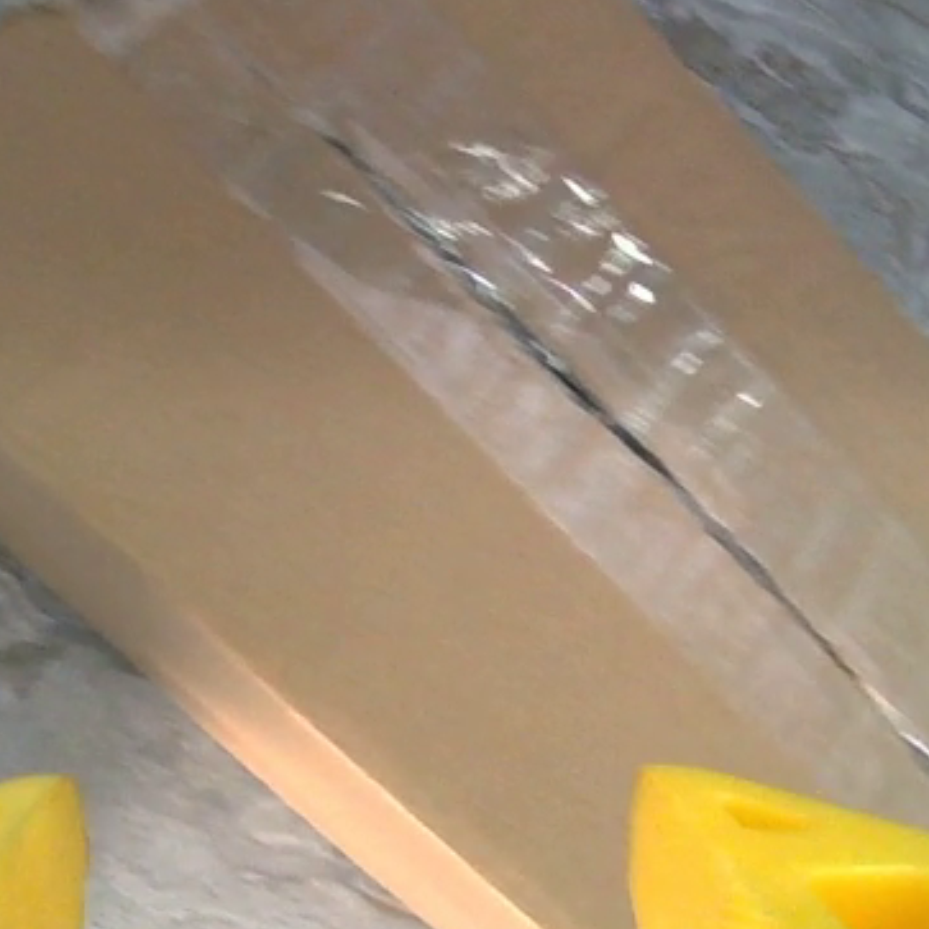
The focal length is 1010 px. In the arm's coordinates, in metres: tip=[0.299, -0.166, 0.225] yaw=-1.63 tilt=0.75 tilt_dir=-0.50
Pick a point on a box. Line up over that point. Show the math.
Box: at (321, 280)
Going straight down, the gripper lands at: (83, 721)
Error right in the picture ≈ 0.012 m
Error up in the picture ≈ 0.071 m
Picture right, in the arm's axes = (cos(yaw), sin(yaw)) = (cos(-1.63), sin(-1.63)) = (-0.059, -0.998)
Picture up, in the arm's axes = (-sin(yaw), cos(yaw)) = (0.998, -0.059)
Move = error right × picture right + error up × picture up = 0.012 × (-0.059, -0.998) + 0.071 × (0.998, -0.059) = (0.070, -0.016) m
New position = tip + move = (0.299, -0.166) + (0.070, -0.016) = (0.369, -0.182) m
Length of the move = √(0.070² + (-0.016)²) = 0.072 m
Lined up already (within 0.02 m)? 0.072 ≥ 0.02, so no
